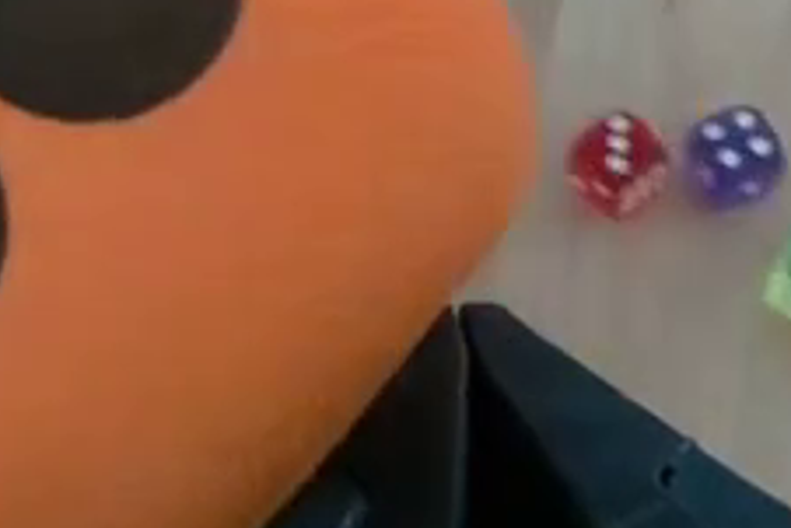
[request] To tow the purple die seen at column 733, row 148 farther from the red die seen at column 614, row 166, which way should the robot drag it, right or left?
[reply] right
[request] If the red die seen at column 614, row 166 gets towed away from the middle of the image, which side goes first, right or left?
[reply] right
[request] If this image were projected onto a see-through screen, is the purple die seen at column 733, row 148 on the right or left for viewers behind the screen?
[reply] left
